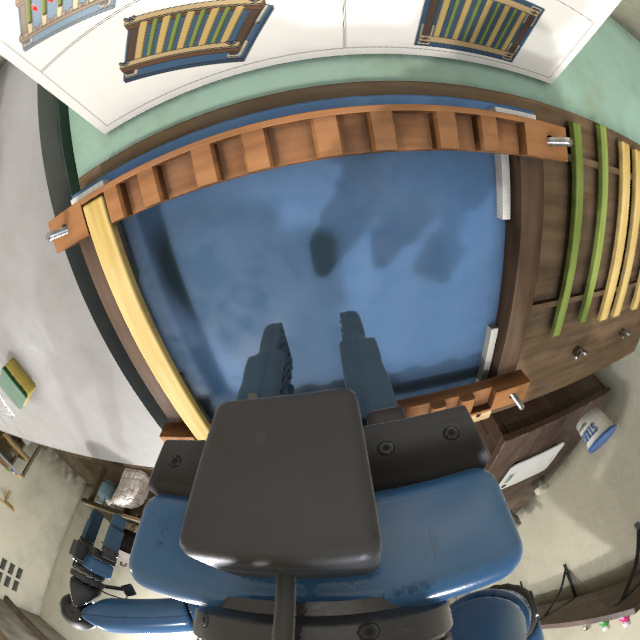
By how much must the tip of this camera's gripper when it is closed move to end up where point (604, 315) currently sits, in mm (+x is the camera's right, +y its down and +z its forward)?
(393, -16, 71)

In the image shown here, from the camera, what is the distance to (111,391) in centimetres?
25.6

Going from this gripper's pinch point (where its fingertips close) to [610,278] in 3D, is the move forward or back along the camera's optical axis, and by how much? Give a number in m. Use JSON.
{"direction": "forward", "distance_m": 0.046}

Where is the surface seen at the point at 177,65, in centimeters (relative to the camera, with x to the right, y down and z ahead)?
(-9.9, -17.8, 11.2)

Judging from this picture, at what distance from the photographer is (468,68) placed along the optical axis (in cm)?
13.5

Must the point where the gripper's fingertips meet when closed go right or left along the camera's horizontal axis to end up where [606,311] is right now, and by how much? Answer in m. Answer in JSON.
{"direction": "right", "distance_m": 0.395}

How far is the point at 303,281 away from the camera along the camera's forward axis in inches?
7.91

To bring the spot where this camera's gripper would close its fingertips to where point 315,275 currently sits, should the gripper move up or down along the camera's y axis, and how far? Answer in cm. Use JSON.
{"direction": "up", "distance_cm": 4.3}

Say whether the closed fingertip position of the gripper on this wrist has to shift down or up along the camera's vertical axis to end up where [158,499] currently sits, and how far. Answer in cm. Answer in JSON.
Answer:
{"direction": "down", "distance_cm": 3.9}

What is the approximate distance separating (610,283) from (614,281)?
1.1cm

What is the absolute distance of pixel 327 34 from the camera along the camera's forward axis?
0.370ft

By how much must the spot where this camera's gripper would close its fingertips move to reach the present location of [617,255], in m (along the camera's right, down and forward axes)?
(0.373, -0.091, 0.029)

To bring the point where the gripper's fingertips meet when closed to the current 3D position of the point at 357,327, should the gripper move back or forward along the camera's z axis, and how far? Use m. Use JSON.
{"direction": "back", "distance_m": 0.025}

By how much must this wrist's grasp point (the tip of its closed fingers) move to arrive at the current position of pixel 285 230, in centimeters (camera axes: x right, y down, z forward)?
(-2.1, -7.2, 2.4)

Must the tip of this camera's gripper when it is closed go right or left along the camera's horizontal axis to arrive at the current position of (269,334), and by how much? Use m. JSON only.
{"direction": "left", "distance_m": 0.023}

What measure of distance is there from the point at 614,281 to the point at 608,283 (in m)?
0.012

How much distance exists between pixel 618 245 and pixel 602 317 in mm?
103

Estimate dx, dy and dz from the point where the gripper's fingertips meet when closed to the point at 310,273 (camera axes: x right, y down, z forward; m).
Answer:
(-0.004, -0.044, 0.040)

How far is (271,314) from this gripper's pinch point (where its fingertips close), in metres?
0.068

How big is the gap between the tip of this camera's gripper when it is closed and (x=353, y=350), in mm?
44
